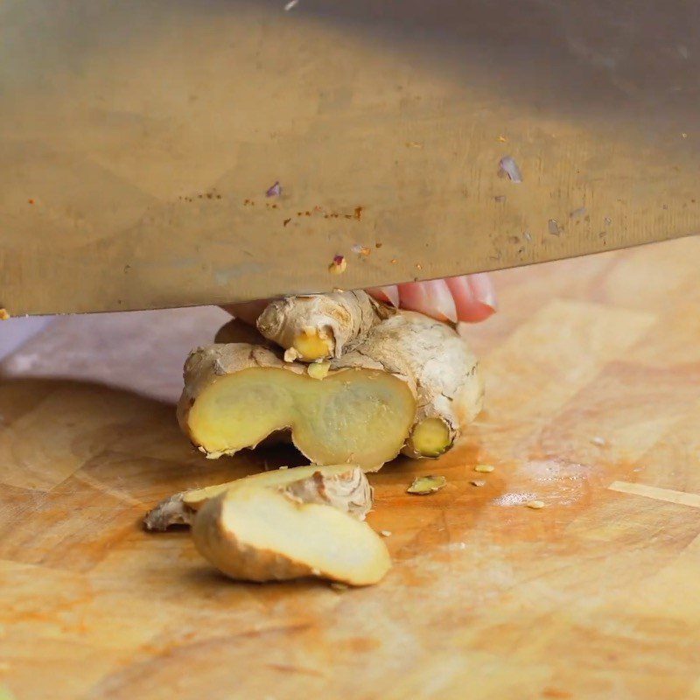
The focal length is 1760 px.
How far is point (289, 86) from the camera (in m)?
0.422
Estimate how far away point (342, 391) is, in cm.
43.9
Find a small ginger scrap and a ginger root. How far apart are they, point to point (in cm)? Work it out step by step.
Small ginger scrap: at (426, 485), depth ≈ 44.5 cm
Ginger root: at (352, 392), depth ≈ 44.0 cm
Offset in the image plane ≈ 3.0 cm
Depth offset = 44.5 − 44.0 = 0.5 cm
Total distance = √(offset in the image plane² + depth offset²) = √(3.0² + 0.5²) = 3.0 cm
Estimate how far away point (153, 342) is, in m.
0.528
